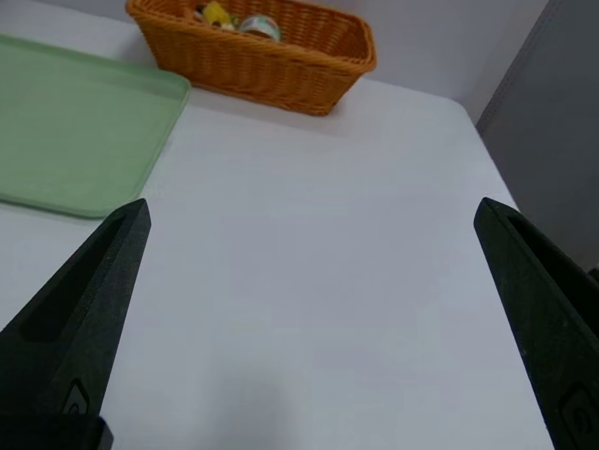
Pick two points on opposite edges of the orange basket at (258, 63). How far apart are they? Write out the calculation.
Physical span ≈ 26.6 cm
Edge pixels: (128, 13), (365, 73)
Span in the image = √((365 − 128)² + (73 − 13)²) = 244 px
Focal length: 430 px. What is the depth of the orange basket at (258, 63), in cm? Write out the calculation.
Distance = focal length × physical span / span in the image = 430 × 26.6 / 244 = 46.9 cm
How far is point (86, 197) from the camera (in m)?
0.357
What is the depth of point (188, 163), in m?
0.424
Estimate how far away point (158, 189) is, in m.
0.385
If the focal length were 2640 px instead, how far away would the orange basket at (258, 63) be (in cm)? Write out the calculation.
Distance = focal length × physical span / span in the image = 2640 × 26.6 / 244 = 287.8 cm
